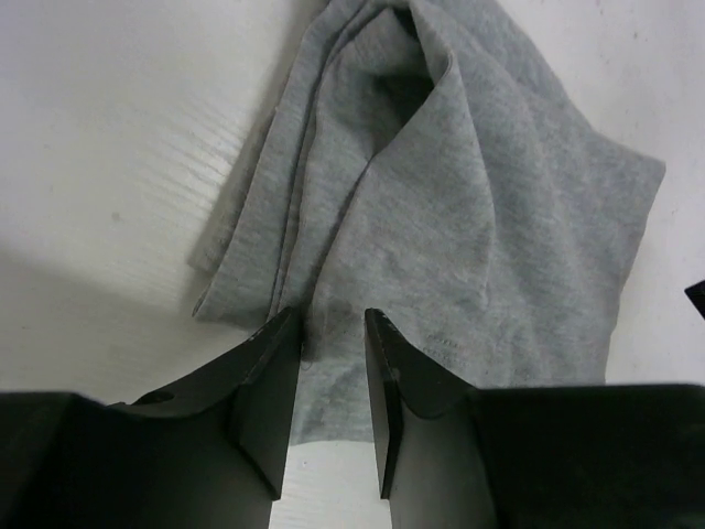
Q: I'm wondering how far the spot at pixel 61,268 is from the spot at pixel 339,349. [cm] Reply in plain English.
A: Measured in 3D, the distance from the spot at pixel 339,349 to the spot at pixel 61,268 is 9.2 cm.
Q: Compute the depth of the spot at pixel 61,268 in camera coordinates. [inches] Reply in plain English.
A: Looking through the camera, the spot at pixel 61,268 is about 4.8 in away.
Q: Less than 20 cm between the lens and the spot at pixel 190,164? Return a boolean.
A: True
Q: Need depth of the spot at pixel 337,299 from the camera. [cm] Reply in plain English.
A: The distance from the camera to the spot at pixel 337,299 is 15.1 cm.
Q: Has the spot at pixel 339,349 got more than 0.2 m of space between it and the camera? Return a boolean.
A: False
